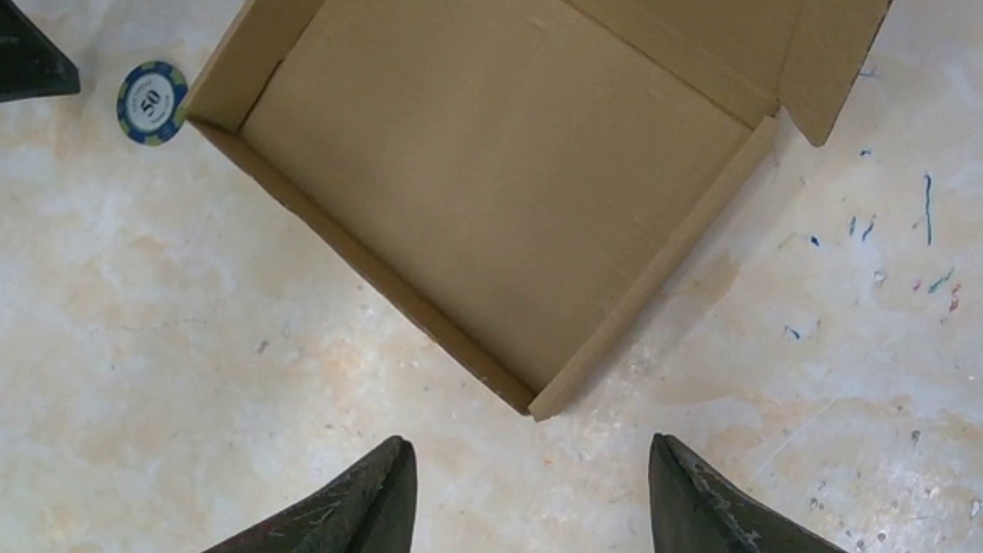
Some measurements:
<question>From the camera's view, which side of the gripper, left or right, is opposite the side the blue poker chip seen at (153,86) is on?</question>
<answer>right</answer>
<question>Suppose the robot wants the blue poker chip seen at (153,86) to leave its view as fast as possible. Should it rotate the camera right or left?</question>
<answer>right</answer>
